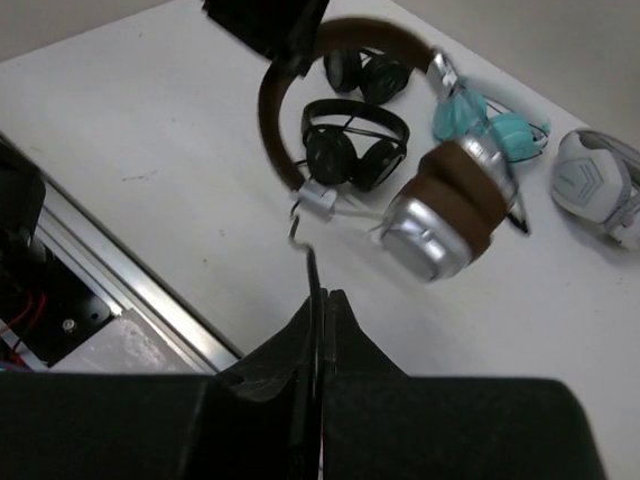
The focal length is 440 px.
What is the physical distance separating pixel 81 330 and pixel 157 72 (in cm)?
38.5

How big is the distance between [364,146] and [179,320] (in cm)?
34.0

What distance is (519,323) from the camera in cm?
50.4

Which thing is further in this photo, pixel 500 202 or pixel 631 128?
pixel 631 128

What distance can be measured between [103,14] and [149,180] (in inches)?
12.31

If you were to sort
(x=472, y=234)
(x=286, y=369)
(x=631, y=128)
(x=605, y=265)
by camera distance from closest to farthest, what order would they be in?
1. (x=286, y=369)
2. (x=472, y=234)
3. (x=605, y=265)
4. (x=631, y=128)

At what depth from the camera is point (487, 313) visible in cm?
50.4

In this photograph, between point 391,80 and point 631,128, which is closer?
point 391,80

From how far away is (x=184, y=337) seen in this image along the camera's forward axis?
1.433 feet

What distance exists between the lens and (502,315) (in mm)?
506

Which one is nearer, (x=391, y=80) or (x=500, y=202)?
(x=500, y=202)

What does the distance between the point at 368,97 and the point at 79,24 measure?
16.72 inches

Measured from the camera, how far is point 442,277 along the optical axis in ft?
0.981

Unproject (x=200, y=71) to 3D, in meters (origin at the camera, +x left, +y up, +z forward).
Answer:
(0.174, 0.245, 0.649)

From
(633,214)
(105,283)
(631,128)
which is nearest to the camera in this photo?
(105,283)

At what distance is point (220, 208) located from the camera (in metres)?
0.524

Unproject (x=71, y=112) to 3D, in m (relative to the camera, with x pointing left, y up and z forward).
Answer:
(0.311, 0.159, 0.566)

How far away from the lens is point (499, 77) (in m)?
0.782

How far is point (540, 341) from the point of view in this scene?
1.625ft

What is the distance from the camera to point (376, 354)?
90 millimetres

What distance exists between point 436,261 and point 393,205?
49 mm

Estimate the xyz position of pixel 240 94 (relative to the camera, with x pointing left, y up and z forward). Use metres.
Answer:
(0.113, 0.208, 0.637)

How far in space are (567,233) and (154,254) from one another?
53.9 cm
